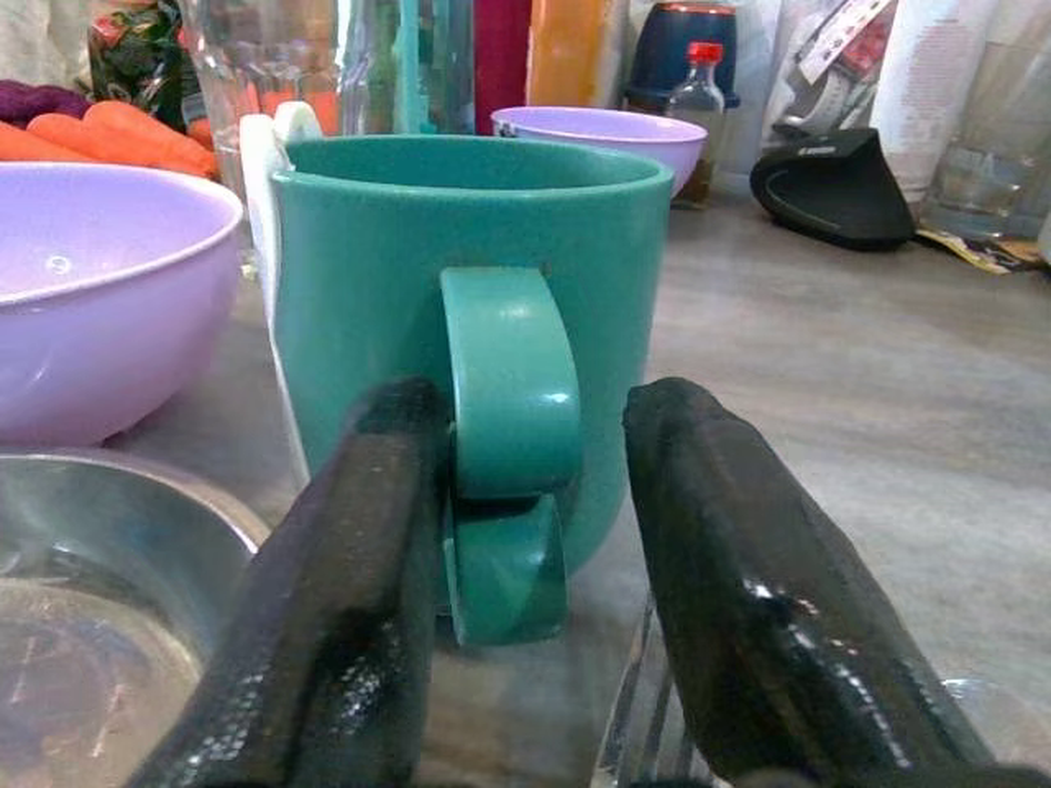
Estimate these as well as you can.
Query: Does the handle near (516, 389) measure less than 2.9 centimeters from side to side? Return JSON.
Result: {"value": true}
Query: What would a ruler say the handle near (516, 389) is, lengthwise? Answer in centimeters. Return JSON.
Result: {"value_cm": 5.7}
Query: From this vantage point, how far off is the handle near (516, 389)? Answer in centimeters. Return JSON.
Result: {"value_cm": 8.5}
